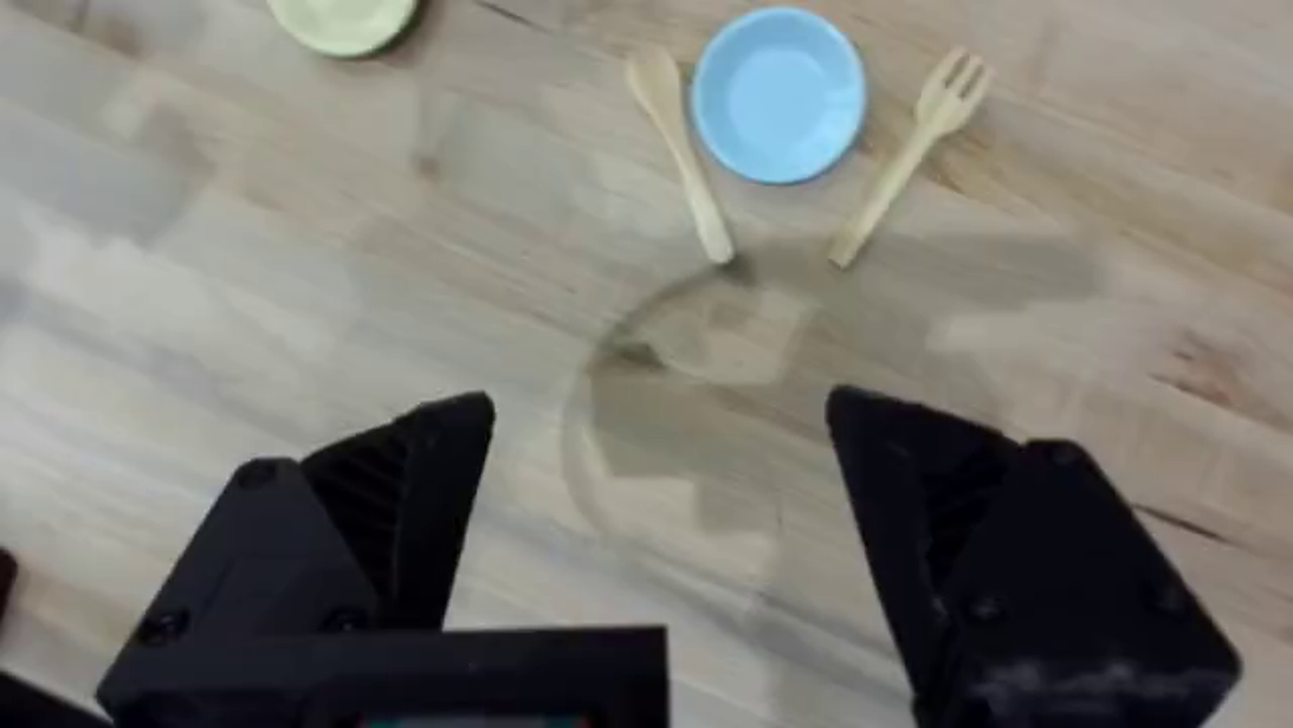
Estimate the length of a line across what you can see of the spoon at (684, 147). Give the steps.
Actual size ≈ 10.8 cm
Opposite edges: (642, 50), (731, 257)
Apparent size = √((731 - 642)² + (257 - 50)²) = 225 px
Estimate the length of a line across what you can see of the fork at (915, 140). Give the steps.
Actual size ≈ 11.3 cm
Opposite edges: (828, 258), (978, 57)
Apparent size = √((978 - 828)² + (258 - 57)²) = 251 px
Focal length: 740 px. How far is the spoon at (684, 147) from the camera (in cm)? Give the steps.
Distance = focal length × actual size / apparent size = 740 × 10.8 / 225 = 35.5 cm
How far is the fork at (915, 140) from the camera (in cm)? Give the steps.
Distance = focal length × actual size / apparent size = 740 × 11.3 / 251 = 33.3 cm
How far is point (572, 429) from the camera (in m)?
0.380
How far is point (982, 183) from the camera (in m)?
0.347
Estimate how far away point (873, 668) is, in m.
0.376
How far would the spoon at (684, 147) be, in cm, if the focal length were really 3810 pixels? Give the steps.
Distance = focal length × actual size / apparent size = 3810 × 10.8 / 225 = 182.9 cm
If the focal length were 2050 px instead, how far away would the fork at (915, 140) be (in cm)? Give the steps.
Distance = focal length × actual size / apparent size = 2050 × 11.3 / 251 = 92.3 cm
